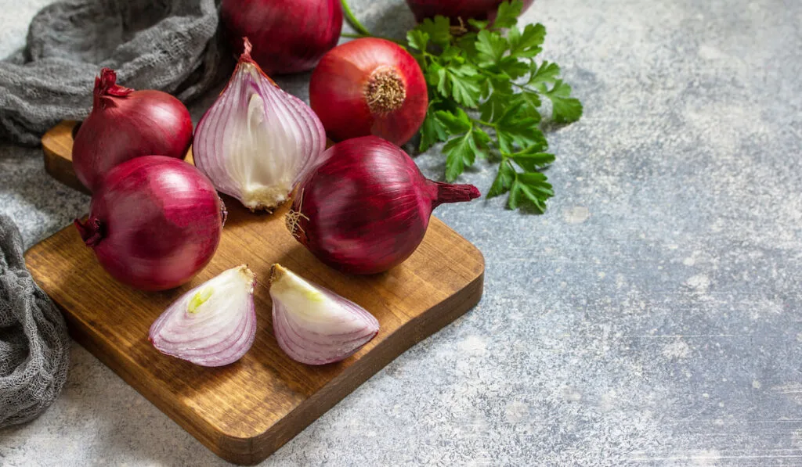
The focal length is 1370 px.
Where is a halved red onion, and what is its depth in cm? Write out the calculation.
Pixel: (257, 139)
Endpoints: (247, 40), (265, 208)
Size in pixels = √((265 − 247)² + (208 − 40)²) = 169 px
Real size ≈ 9.2 cm
Distance from the camera = focal length × real size ÷ size in pixels = 1370 × 9.2 ÷ 169 = 74.6 cm
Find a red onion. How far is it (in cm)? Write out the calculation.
Pixel: (366, 206)
Endpoints: (288, 228), (475, 188)
Size in pixels = √((475 − 288)² + (228 − 188)²) = 191 px
Real size ≈ 9.8 cm
Distance from the camera = focal length × real size ÷ size in pixels = 1370 × 9.8 ÷ 191 = 70.3 cm
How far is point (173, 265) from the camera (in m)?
0.693
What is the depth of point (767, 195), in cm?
82.5
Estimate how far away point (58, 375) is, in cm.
70.0
